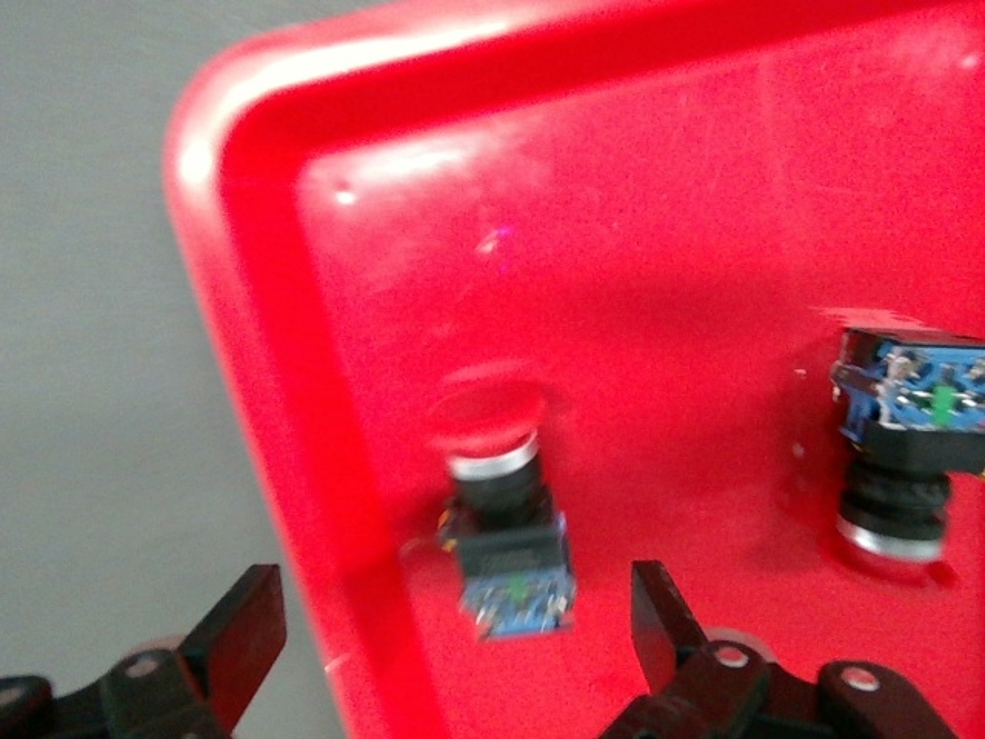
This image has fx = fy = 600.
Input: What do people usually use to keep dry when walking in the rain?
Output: An umbrella or raincoat
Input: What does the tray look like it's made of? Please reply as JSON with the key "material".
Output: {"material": "plastic"}
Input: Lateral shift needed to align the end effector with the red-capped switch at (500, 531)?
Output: Right: 11 millimeters
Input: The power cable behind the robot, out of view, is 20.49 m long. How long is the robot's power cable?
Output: The robot's power cable is 20.49 m long.
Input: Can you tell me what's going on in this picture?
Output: Two button-like electrical parts with black bodies, silver rings and blue ends lie in a shiny red tray on a grey surface, with dark gripper fingers at the bottom edge.
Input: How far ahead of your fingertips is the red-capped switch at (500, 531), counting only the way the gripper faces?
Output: 18 millimeters
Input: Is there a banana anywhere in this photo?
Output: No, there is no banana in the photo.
